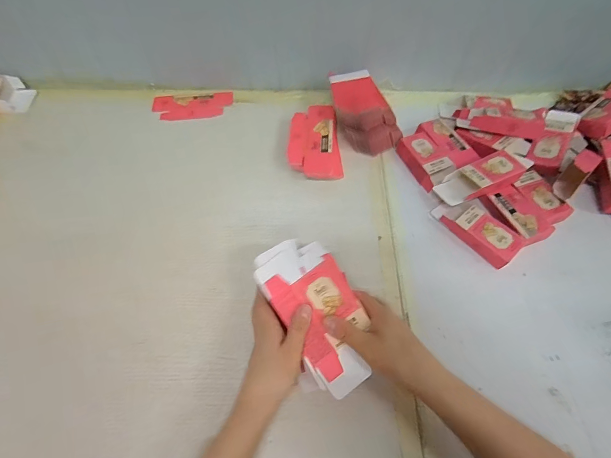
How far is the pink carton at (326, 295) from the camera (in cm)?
35.8
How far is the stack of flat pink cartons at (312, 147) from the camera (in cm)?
56.8
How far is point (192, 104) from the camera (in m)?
0.652
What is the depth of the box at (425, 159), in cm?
55.2
